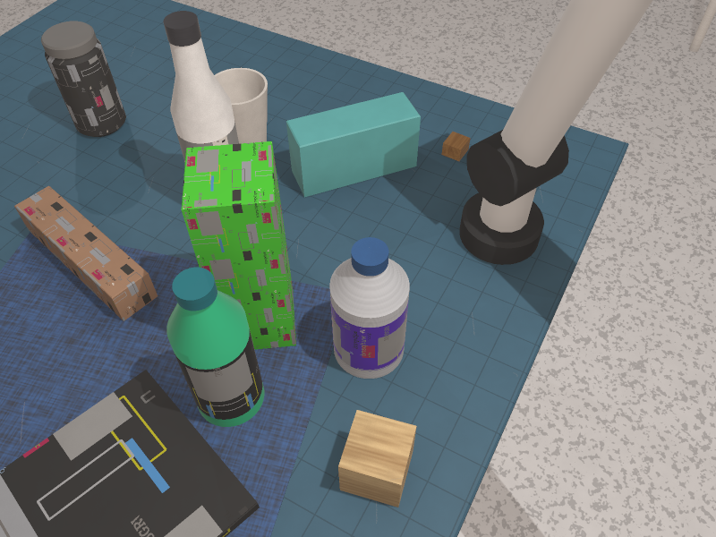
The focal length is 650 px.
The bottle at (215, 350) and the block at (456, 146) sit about 0.43 m from each other.
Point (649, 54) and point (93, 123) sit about 1.81 m from each other.
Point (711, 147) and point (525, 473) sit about 1.11 m from each other.
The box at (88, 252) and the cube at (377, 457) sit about 0.36 m from each other.
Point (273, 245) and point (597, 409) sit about 0.98 m from each other.
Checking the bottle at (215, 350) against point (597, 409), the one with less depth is the bottle at (215, 350).
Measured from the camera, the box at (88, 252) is 0.66 m away.
